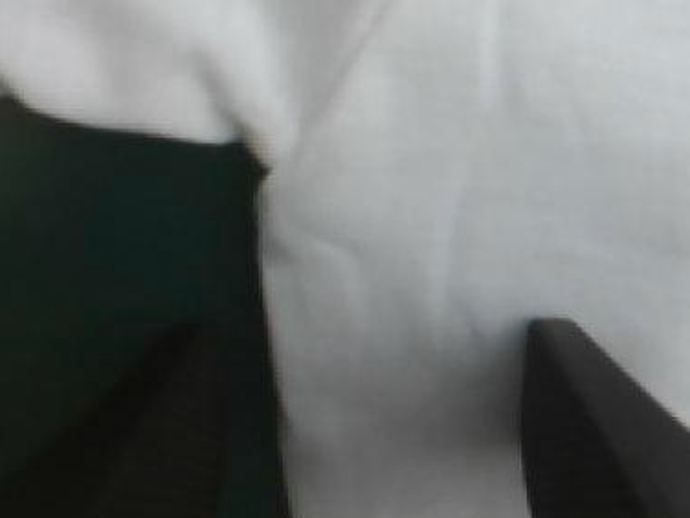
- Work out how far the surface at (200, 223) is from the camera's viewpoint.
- about 120 millimetres
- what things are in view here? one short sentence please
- there's a piece of white cloth that looks like a shirt, a dark greenish background, and the gripper's black fingers.
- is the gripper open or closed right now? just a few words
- it's open
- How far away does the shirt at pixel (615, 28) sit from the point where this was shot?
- about 112 millimetres
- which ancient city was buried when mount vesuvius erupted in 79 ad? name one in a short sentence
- pompeii was buried by that eruption.
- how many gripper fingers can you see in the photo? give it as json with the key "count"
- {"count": 2}
